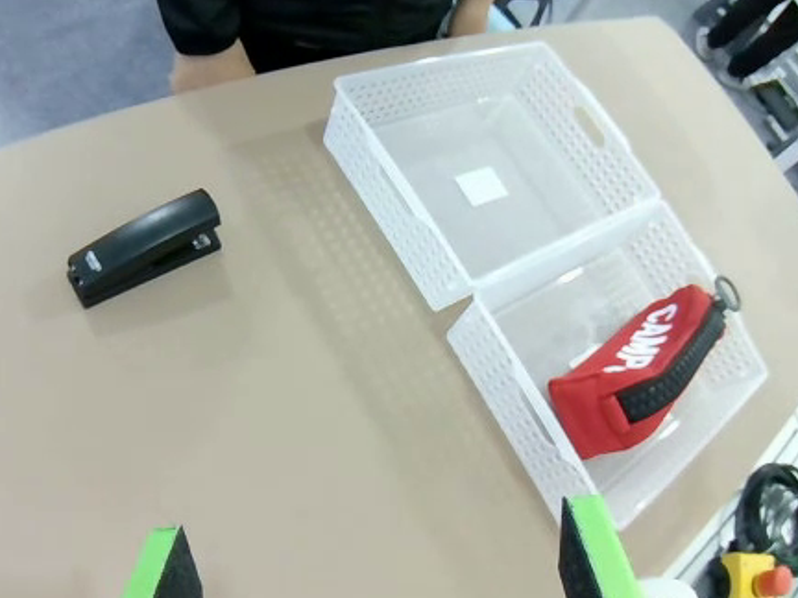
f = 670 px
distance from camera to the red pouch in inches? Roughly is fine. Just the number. 19
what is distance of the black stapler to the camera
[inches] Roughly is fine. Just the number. 18
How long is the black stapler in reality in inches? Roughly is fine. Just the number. 5
